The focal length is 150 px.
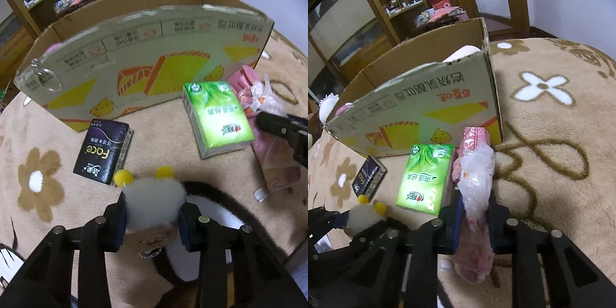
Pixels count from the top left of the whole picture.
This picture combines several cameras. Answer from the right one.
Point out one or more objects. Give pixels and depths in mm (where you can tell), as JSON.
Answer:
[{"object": "clear plastic bag", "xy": [476, 175]}, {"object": "box", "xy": [427, 104], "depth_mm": 111}, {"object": "beige carpet", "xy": [581, 147], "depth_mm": 121}]

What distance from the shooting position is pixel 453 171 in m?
0.133

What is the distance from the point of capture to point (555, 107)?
15.2cm

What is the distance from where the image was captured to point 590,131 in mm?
122

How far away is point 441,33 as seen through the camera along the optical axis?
15.7 cm

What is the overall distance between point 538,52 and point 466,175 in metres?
0.300

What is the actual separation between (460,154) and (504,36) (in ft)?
6.559

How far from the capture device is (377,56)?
965mm

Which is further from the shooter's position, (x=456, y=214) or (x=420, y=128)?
(x=420, y=128)

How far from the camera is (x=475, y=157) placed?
0.399ft

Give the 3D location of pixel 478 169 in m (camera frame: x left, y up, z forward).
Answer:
(-0.013, -0.012, 0.116)

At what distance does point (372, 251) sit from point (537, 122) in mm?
190

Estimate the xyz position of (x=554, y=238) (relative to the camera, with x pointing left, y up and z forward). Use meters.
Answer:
(-0.048, -0.045, 0.056)

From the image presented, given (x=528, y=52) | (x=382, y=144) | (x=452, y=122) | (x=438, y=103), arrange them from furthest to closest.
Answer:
(x=528, y=52) > (x=382, y=144) > (x=452, y=122) > (x=438, y=103)

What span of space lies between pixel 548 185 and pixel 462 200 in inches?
3.31

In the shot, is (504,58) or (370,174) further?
(504,58)

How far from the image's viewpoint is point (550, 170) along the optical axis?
0.125 m

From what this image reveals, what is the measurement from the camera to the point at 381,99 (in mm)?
103
